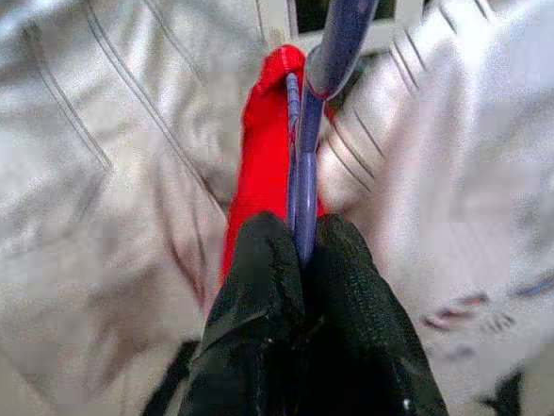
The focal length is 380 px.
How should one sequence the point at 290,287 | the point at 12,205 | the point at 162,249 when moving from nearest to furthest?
the point at 290,287 < the point at 12,205 < the point at 162,249

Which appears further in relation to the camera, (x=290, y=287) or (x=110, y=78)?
(x=110, y=78)

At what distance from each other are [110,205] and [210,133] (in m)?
0.14

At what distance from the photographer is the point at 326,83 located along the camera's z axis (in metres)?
0.07

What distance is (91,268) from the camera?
356 millimetres

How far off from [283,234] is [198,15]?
393mm

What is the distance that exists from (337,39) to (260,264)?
0.133ft

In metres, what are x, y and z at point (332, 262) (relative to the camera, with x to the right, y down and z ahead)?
(0.010, 0.010, 0.073)

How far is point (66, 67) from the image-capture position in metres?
0.33

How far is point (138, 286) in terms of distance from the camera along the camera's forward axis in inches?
15.22

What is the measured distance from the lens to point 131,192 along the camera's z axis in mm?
375

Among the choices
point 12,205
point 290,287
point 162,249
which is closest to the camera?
point 290,287

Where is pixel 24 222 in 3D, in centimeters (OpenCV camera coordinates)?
(-21.9, 1.2, 32.0)

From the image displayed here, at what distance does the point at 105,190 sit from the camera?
36.1cm

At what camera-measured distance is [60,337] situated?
14.93 inches

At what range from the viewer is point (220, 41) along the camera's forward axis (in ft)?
1.38

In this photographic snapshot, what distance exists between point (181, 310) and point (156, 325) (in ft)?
0.12

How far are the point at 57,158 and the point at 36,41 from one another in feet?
0.32

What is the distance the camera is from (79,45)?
32.7 cm

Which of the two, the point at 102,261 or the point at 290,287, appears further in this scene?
the point at 102,261

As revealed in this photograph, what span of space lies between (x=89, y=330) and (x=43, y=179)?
0.17 m

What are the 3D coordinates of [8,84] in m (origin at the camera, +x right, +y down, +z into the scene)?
(-0.223, -0.102, 0.305)
